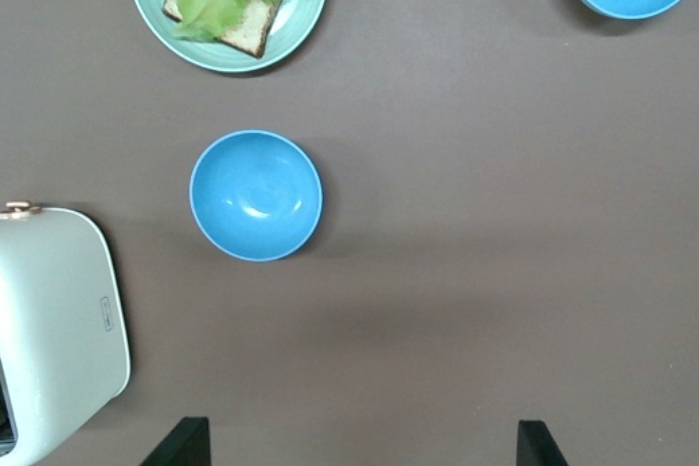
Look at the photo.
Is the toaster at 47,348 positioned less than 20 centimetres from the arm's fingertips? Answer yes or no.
No

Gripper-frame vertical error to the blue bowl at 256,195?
69 millimetres up

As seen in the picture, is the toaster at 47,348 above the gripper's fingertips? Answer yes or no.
Yes

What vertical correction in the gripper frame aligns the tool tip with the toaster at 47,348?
67 millimetres down

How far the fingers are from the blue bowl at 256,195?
445 millimetres

